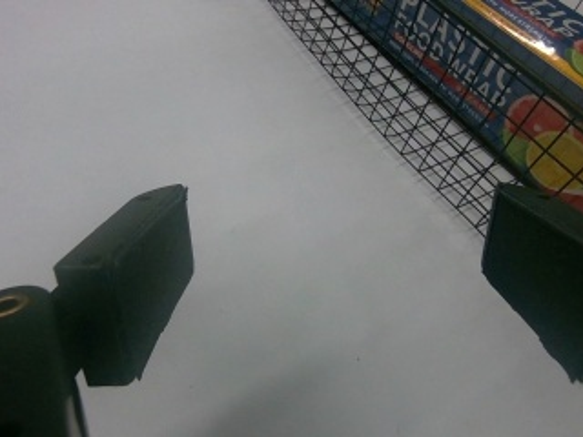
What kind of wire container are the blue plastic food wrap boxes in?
Basket
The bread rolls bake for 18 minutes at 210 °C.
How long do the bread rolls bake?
18 minutes
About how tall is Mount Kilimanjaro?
Mount Kilimanjaro is about 5,895 metres tall.
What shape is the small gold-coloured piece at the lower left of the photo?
A round ring
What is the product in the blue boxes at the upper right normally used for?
Covering or wrapping food
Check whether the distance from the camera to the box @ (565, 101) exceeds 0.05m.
yes
